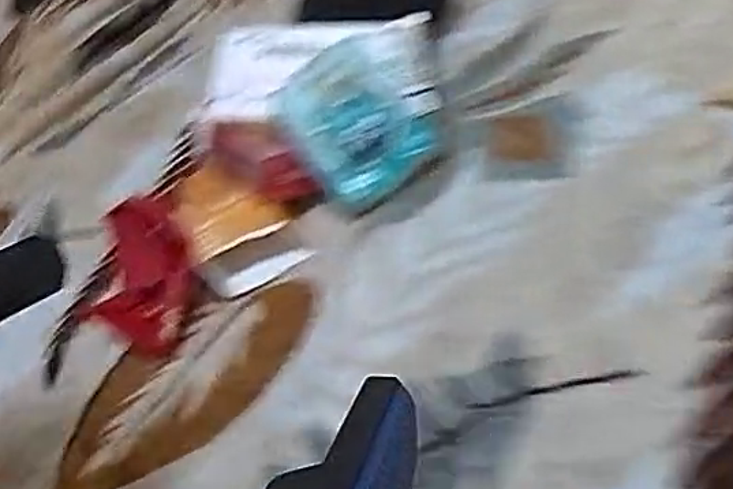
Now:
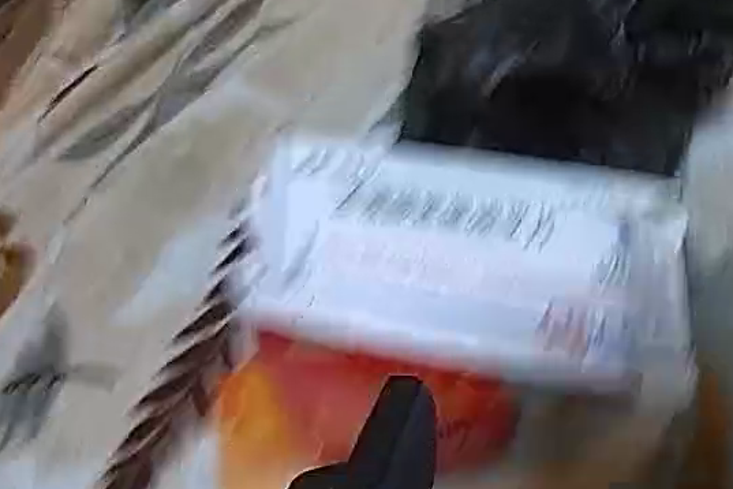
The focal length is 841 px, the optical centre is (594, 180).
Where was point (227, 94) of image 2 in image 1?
[166, 79]
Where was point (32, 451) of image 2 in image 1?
hidden
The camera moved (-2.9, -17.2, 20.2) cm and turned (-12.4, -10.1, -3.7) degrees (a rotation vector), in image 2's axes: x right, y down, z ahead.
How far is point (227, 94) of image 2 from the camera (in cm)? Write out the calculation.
In image 1: (166, 79)
Lens distortion: too large to triangulate
Estimated depth ≈ 36.5 cm
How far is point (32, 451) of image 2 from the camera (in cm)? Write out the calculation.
In image 1: hidden, so can't triangulate
Estimated depth ≈ 29.2 cm
